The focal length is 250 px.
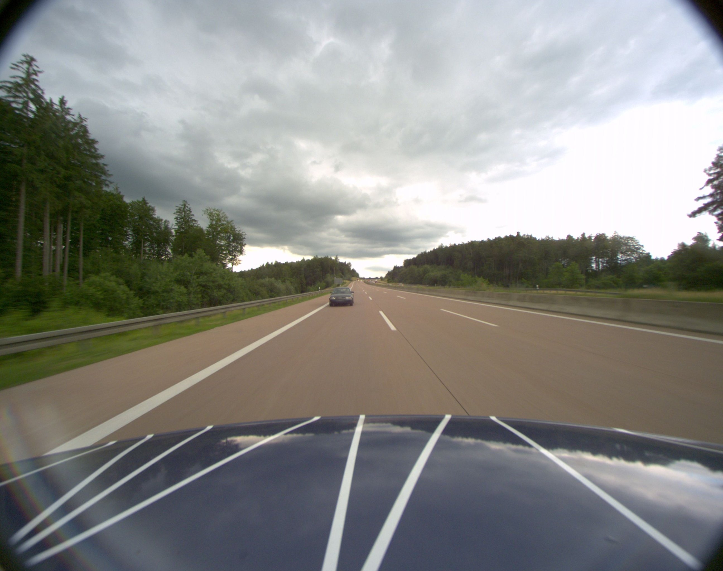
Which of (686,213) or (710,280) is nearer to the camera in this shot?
(710,280)

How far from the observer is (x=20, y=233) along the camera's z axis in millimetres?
36445

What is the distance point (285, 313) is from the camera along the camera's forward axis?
1567 cm

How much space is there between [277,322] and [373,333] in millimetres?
5275

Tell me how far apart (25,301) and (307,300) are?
35.4 meters

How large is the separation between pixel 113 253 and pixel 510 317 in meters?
89.7

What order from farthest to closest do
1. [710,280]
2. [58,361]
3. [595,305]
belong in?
[710,280] > [595,305] > [58,361]

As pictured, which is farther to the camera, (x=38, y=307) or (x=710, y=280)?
(x=710, y=280)

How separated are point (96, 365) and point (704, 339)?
49.1 ft

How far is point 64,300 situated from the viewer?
3128cm

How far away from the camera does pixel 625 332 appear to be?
303 inches

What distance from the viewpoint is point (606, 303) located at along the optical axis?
9.72 metres

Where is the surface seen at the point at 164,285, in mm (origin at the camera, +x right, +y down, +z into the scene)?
(-33924, -432, 43411)

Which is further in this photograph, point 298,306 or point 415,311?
point 298,306

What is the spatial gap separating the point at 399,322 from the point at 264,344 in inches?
221

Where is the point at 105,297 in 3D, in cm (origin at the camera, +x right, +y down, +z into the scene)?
(-3280, 118, 3233)

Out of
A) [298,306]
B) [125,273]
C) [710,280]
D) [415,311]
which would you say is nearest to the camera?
[415,311]

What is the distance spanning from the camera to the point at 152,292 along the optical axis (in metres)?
49.9

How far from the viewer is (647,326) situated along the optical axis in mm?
8127

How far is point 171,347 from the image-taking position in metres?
7.34

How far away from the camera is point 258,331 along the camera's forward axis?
9.61 meters

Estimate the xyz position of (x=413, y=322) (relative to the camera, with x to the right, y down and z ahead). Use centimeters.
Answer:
(215, 146, 1075)

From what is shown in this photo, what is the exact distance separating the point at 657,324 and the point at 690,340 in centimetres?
139
